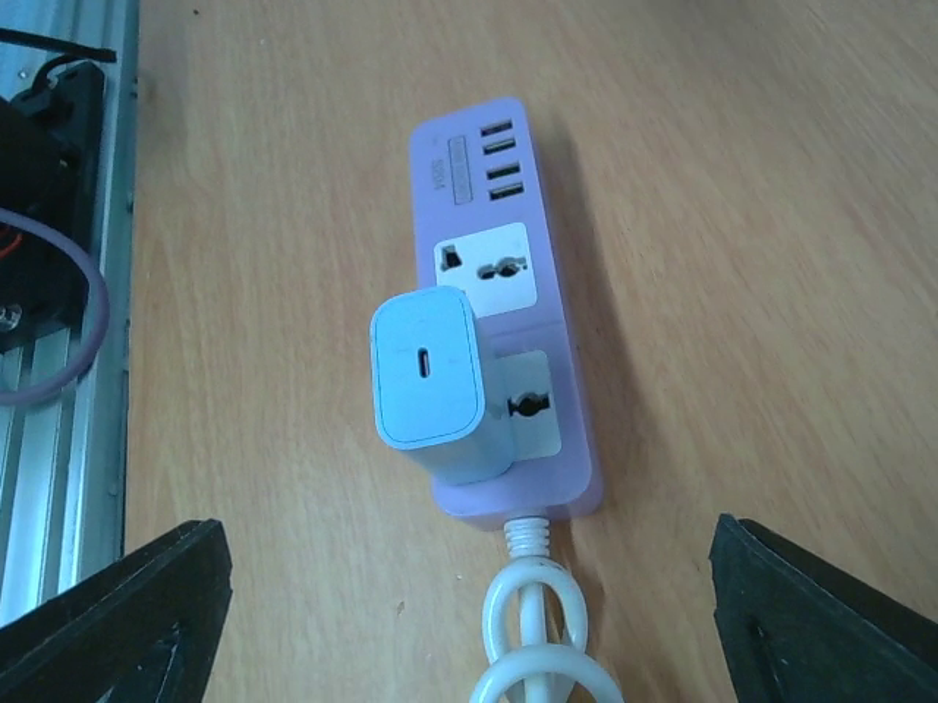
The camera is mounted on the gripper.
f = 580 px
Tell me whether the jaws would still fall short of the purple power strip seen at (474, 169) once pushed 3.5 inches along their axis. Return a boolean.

true

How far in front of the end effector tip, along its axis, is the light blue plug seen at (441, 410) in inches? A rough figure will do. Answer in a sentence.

The approach-axis offset between the TCP and the light blue plug seen at (441, 410) is 2 inches.

